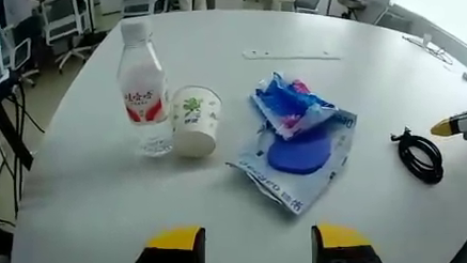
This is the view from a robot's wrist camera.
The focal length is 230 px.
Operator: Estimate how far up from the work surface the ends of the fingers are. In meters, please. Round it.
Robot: 0.11
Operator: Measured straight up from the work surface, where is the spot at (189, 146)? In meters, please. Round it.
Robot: 0.03
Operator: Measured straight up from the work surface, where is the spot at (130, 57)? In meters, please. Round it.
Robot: 0.14
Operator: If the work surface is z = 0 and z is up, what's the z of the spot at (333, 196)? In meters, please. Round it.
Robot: 0.00
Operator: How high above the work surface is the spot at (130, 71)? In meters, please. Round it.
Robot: 0.13
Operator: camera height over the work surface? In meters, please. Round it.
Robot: 0.23
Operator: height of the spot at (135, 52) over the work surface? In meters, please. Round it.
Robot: 0.14
